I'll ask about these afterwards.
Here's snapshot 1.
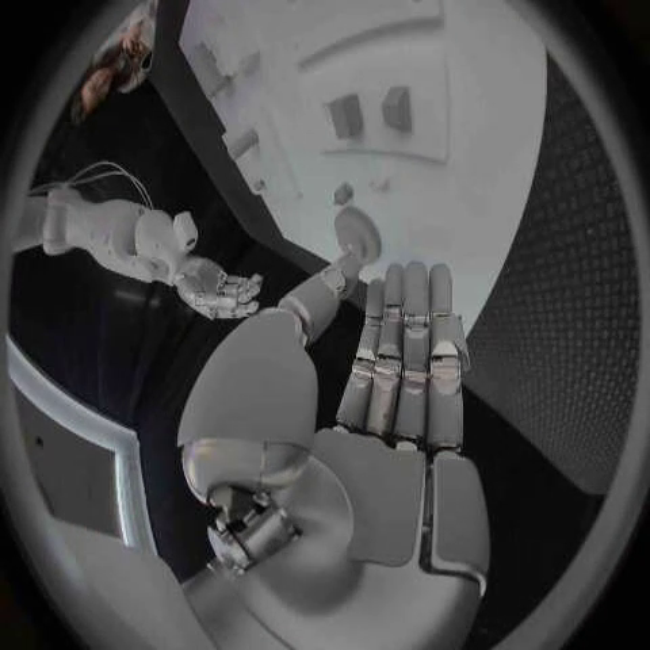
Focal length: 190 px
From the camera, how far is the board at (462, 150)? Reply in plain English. The distance from the camera to the board at (462, 150) is 7.3 cm.
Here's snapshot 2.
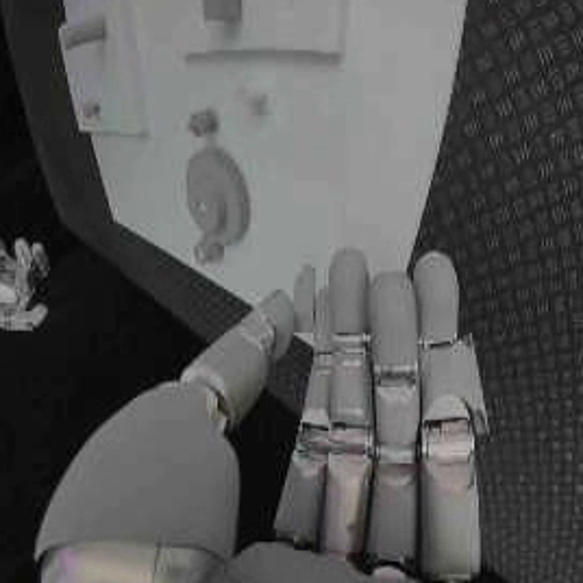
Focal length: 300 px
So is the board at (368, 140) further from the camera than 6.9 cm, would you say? yep
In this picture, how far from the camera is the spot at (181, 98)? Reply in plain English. Along the camera's viewing axis, the spot at (181, 98) is 20.7 cm out.
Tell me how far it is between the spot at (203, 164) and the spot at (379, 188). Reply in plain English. The spot at (203, 164) and the spot at (379, 188) sit about 12.3 cm from each other.
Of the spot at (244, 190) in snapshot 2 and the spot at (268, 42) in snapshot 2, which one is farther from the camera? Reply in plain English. Of the two, the spot at (268, 42) in snapshot 2 and the spot at (244, 190) in snapshot 2, the farther is the spot at (244, 190) in snapshot 2.
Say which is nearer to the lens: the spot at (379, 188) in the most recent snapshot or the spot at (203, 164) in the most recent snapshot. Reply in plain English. Checking the spot at (379, 188) in the most recent snapshot against the spot at (203, 164) in the most recent snapshot, the one with less depth is the spot at (379, 188) in the most recent snapshot.
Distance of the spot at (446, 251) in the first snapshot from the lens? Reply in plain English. From the lens, the spot at (446, 251) in the first snapshot is about 13.5 cm away.
